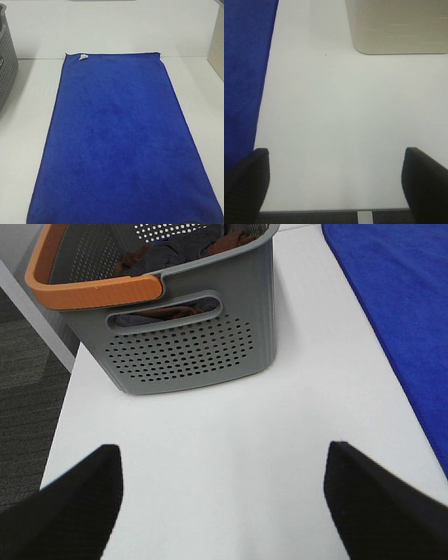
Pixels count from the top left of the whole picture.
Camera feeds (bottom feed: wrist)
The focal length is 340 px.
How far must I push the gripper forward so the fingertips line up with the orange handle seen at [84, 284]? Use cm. 23.2
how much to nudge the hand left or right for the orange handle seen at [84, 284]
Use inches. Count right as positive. -4.9
